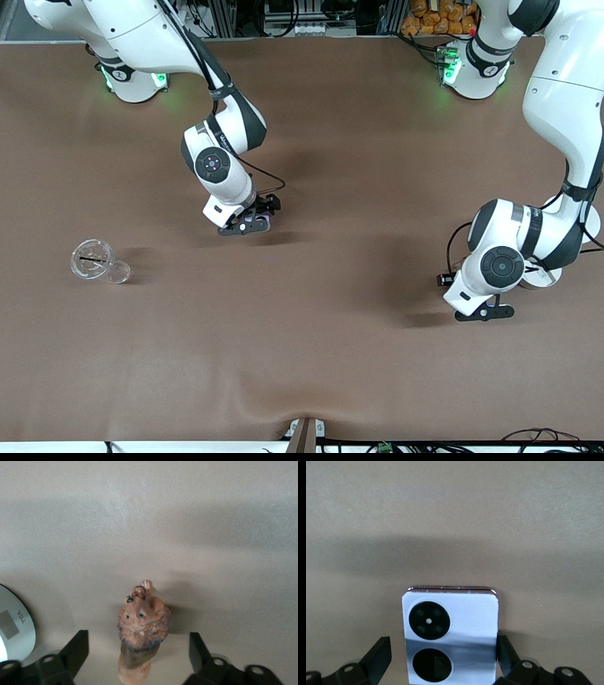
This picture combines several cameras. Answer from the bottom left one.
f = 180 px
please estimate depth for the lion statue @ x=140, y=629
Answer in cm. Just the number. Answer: 11
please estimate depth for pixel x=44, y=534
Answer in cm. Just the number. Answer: 17
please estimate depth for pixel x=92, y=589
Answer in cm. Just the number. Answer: 18
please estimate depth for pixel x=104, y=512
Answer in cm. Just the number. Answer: 16
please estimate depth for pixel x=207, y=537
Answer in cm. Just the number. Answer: 15
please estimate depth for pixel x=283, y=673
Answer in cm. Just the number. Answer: 17
